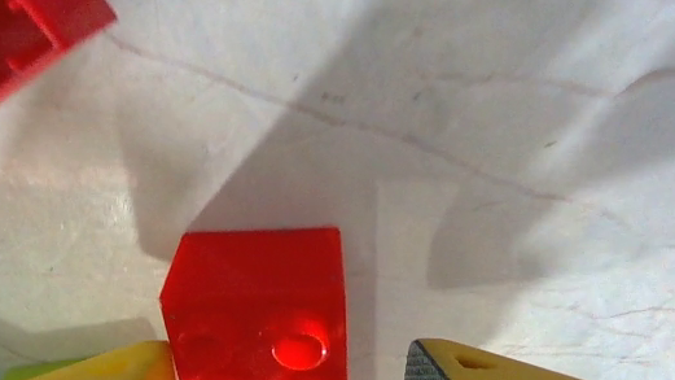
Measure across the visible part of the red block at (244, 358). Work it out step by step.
True span ≈ 2.9 cm
Opposite edges: (176, 361), (346, 356)
Apparent span = √((346 - 176)² + (361 - 356)²) = 170 px
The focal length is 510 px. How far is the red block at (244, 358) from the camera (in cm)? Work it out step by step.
Distance = focal length × true span / apparent span = 510 × 2.9 / 170 = 8.7 cm
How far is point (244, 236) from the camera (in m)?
0.099
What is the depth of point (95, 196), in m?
0.099
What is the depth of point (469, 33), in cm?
8.2
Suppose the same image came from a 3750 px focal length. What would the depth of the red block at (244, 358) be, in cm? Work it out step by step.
Distance = focal length × true span / apparent span = 3750 × 2.9 / 170 = 64.0 cm
